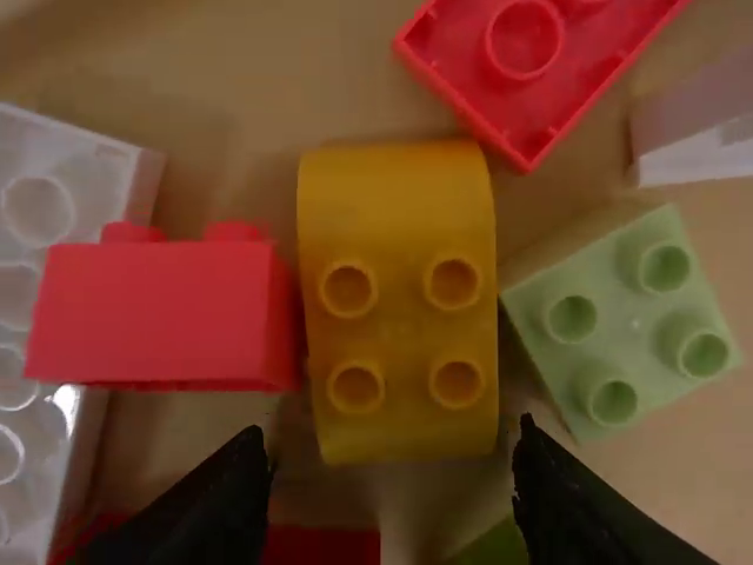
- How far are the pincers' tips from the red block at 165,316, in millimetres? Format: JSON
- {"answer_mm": 53}
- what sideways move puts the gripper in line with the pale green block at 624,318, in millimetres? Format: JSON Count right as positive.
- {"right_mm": 39}
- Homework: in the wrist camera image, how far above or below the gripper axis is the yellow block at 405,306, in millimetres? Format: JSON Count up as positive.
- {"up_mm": 37}
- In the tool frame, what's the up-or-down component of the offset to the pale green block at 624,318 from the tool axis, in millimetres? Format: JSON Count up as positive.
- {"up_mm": 34}
